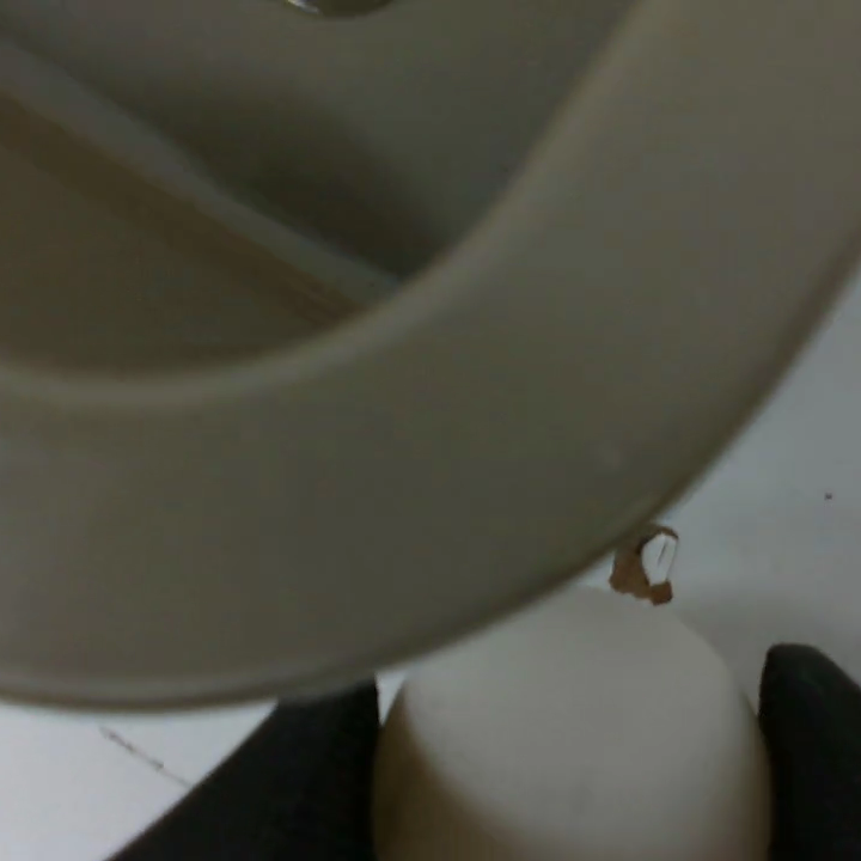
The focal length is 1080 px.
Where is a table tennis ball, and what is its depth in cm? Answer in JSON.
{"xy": [568, 743], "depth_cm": 9.4}
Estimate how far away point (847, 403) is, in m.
0.14
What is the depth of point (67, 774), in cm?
13.6
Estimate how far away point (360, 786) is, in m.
0.10
